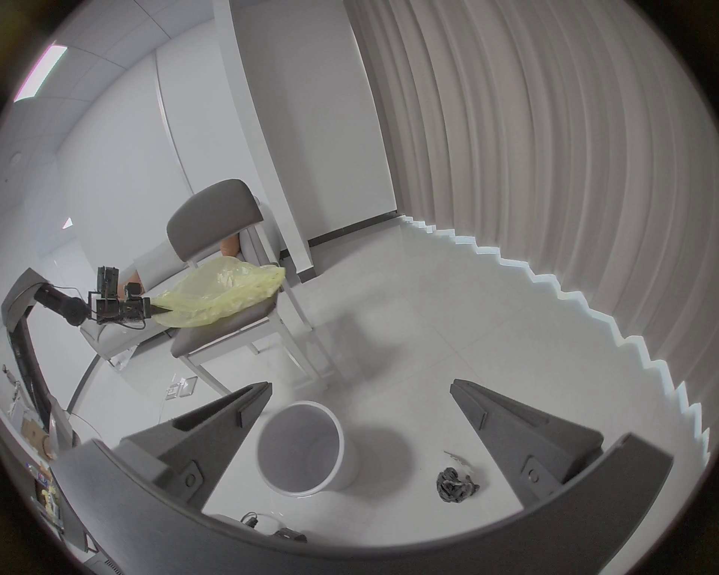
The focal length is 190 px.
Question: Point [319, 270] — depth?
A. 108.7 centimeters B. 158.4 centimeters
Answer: B.

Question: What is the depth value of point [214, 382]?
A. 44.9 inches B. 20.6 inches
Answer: B.

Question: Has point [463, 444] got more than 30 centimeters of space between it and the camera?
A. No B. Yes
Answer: B.

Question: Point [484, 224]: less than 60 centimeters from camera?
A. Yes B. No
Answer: B.

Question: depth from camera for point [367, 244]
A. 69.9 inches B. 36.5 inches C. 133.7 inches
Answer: A.

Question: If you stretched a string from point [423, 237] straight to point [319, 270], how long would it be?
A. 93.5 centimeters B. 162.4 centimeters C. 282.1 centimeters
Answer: A.

